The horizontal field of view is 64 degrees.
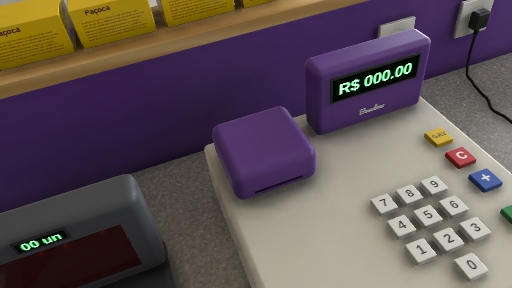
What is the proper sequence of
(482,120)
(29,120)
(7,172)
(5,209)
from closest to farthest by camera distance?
(29,120) < (7,172) < (5,209) < (482,120)

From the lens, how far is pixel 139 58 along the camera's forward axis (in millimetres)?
701

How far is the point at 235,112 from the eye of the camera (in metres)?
0.85

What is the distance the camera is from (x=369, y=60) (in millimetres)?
610

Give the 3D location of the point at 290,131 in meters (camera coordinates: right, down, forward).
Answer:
(0.052, -0.019, 0.609)

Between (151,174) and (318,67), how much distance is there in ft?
1.41

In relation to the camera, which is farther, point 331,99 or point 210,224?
point 210,224

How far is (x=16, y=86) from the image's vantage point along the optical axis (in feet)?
2.16

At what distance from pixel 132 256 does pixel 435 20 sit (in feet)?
2.52

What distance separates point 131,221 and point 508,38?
3.196 ft

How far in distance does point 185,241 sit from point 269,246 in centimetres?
22.8

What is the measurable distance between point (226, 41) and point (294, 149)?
0.900 feet

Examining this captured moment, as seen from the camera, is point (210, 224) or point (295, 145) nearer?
point (295, 145)

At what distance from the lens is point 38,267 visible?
0.55 metres

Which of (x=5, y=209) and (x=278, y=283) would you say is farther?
(x=5, y=209)

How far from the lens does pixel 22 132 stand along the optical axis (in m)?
0.71

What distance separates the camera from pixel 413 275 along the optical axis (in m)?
0.49

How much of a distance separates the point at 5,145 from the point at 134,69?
0.870ft

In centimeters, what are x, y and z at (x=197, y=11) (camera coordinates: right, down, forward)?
(-10.6, -23.9, 73.5)

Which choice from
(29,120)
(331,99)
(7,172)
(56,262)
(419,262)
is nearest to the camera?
(419,262)

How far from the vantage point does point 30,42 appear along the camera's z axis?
66.8 centimetres

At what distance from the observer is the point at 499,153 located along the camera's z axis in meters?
0.79

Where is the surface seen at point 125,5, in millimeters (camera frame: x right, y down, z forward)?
(-219, -233, 684)
